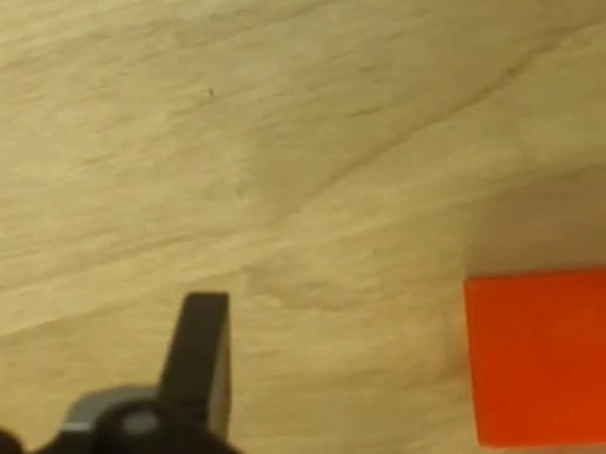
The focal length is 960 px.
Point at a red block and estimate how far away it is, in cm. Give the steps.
Pixel: (562, 358)
Endpoints: (553, 268), (567, 446)
Span in pixels = sqrt((567 - 553)^2 + (446 - 268)^2) = 179 px
True span ≈ 3.3 cm
Distance = focal length * true span / span in pixels = 960 * 3.3 / 179 = 17.7 cm
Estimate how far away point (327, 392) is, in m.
0.21
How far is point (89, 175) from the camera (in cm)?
22.6
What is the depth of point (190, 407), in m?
0.12
